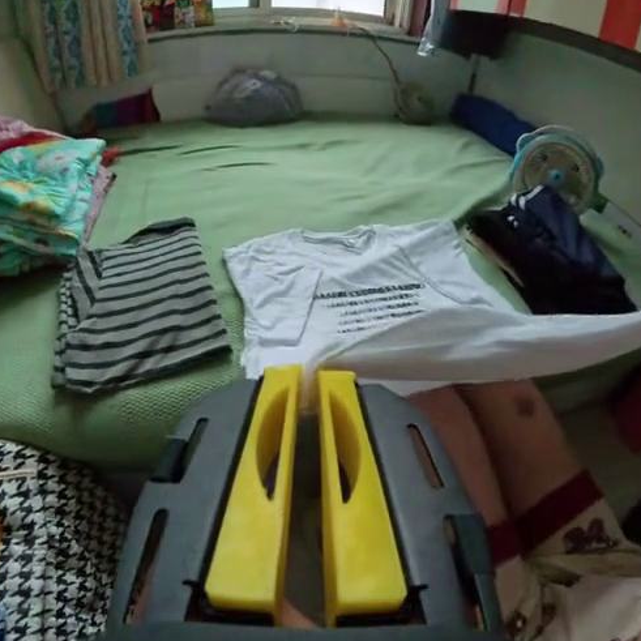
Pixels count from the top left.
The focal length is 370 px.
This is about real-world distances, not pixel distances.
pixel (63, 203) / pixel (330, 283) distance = 65.5 cm.
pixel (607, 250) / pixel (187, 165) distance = 147.6 cm.
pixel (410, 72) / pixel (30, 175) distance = 191.9 cm.
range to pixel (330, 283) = 73.6 cm.
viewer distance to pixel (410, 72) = 182.1 cm.
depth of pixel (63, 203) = 72.2 cm.
